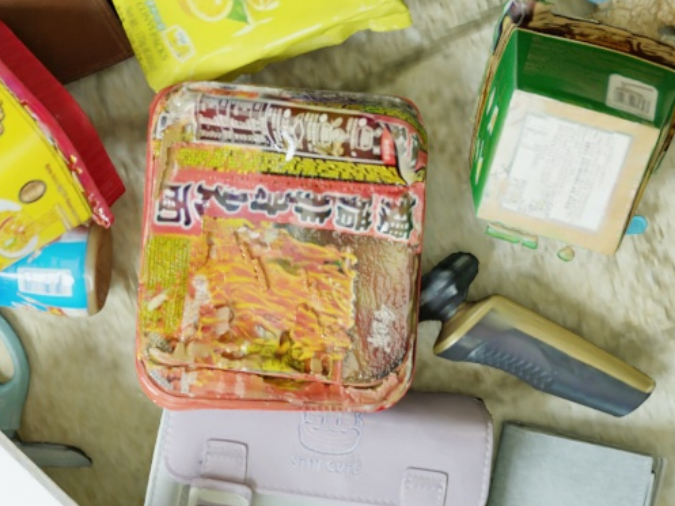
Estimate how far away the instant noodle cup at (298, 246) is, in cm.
73.0
